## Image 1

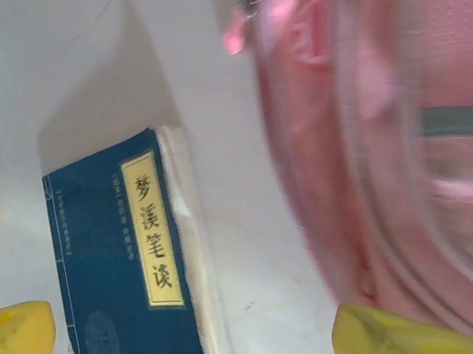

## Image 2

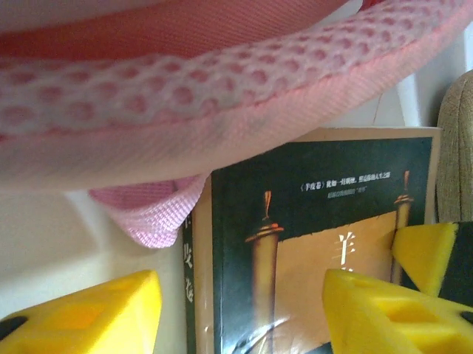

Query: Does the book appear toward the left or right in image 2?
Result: right
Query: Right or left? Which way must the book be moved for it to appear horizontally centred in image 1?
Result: right
